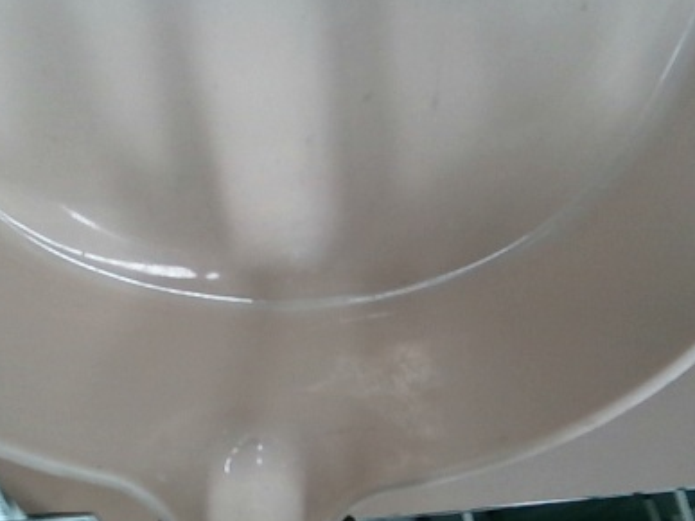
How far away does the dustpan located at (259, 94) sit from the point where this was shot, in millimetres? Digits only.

170

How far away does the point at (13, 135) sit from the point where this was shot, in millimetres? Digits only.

167

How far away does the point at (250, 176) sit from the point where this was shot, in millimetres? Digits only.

176

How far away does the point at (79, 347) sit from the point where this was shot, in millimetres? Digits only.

158

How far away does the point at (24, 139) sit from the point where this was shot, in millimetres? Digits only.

168

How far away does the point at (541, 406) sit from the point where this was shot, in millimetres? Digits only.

142

